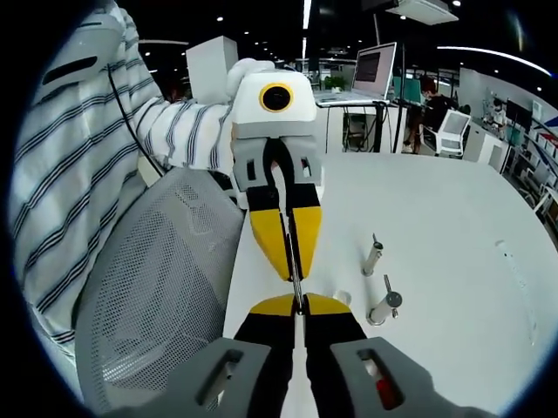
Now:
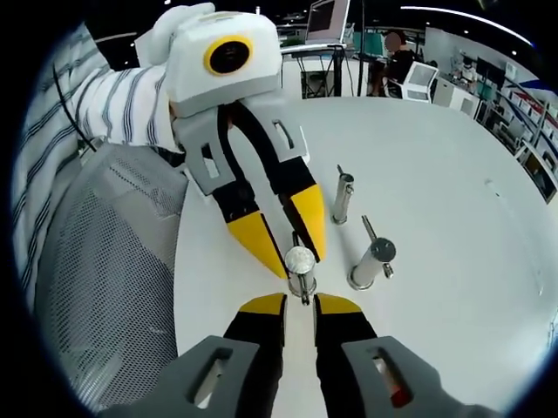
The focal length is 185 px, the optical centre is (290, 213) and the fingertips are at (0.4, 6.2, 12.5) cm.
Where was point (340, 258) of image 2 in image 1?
[363, 301]
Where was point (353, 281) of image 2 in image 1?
[370, 319]
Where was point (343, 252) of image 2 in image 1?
[365, 297]
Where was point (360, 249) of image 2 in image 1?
[378, 297]
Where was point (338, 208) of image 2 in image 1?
[368, 265]
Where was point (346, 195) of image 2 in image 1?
[375, 257]
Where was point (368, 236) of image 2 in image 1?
[386, 289]
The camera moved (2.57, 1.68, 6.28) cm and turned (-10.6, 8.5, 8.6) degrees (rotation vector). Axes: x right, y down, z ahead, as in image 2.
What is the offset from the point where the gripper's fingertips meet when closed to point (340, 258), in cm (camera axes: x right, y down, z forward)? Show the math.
Same point in image 1: (363, 301)
Lens distortion: too large to triangulate
Depth by eye ≈ 17.7 cm
Right of the camera ≈ 5.0 cm
Down from the camera ≈ 4.5 cm
Offset = (right, down, depth) - fingertips = (5.0, 4.5, 17.7) - (0.4, 6.2, 12.5) = (4.6, -1.7, 5.2) cm
If I closed now, would that point be between the fingertips? no
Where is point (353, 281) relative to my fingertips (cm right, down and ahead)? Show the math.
Same point in image 1: (370, 319)
Lens distortion: too large to triangulate
Depth by eye ≈ 15.5 cm
Right of the camera ≈ 5.8 cm
Down from the camera ≈ 6.3 cm
Offset = (right, down, depth) - fingertips = (5.8, 6.3, 15.5) - (0.4, 6.2, 12.5) = (5.4, 0.1, 3.0) cm
If I closed now, would that point be between the fingertips? no
